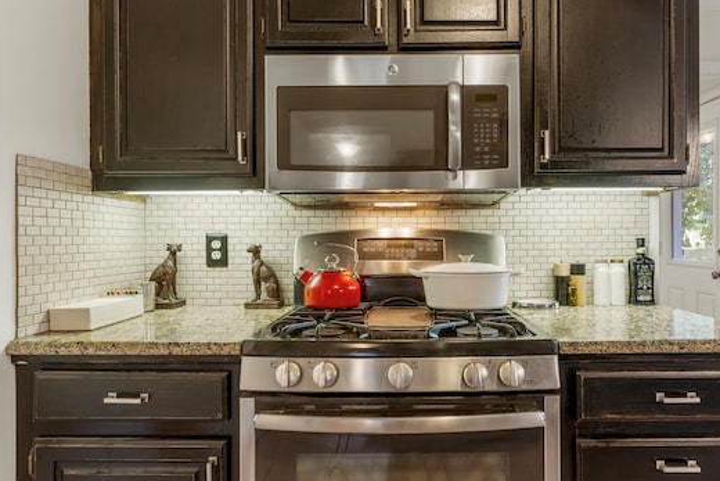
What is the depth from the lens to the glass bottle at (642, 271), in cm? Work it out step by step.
Edge pixels: (641, 237), (641, 304)
Actual size across the line of sight ≈ 27.3 cm
Apparent size = 304 - 237 = 67 px
Focal length ≈ 480 px
Depth = focal length * actual size / apparent size = 480 * 27.3 / 67 = 195.6 cm
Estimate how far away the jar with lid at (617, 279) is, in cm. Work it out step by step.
Edge pixels: (618, 259), (617, 305)
Actual size across the line of sight ≈ 18.6 cm
Apparent size = sqrt((618 - 617)^2 + (305 - 259)^2) = 46 px
Depth = focal length * actual size / apparent size = 480 * 18.6 / 46 = 194.1 cm
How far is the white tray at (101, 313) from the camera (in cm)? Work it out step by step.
Edge pixels: (47, 322), (144, 304)
Actual size across the line of sight ≈ 29.9 cm
Apparent size = sqrt((144 - 47)^2 + (322 - 304)^2) = 99 px
Depth = focal length * actual size / apparent size = 480 * 29.9 / 99 = 145.0 cm
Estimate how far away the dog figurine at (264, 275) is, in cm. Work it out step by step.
Edge pixels: (261, 244), (267, 304)
Actual size across the line of sight ≈ 23.7 cm
Apparent size = sqrt((267 - 261)^2 + (304 - 244)^2) = 60 px
Depth = focal length * actual size / apparent size = 480 * 23.7 / 60 = 189.6 cm
